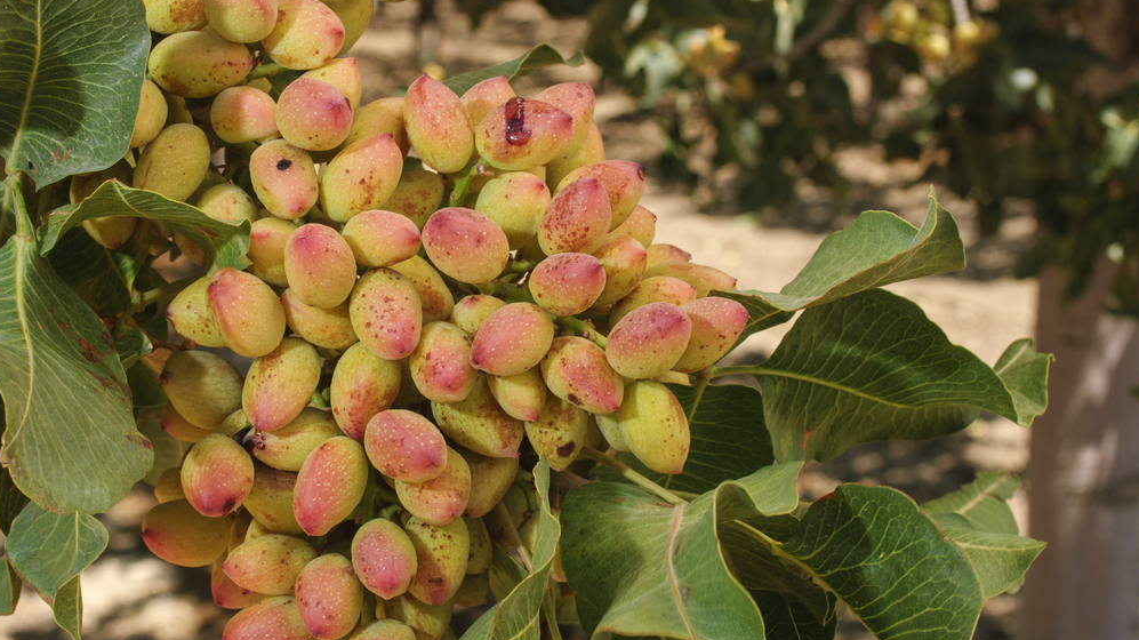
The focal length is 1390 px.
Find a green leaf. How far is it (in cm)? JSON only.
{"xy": [25, 367], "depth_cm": 30.2}
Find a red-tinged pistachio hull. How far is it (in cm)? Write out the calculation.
Pixel: (197, 63)
Opposite edges: (149, 64), (251, 62)
Size in pixels = √((251 - 149)² + (64 - 62)²) = 102 px
Physical size ≈ 2.5 cm
Depth = focal length · physical size / size in pixels = 1390 · 2.5 / 102 = 34.1 cm
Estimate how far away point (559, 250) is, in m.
0.331
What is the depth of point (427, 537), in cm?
33.7
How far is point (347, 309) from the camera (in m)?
0.336
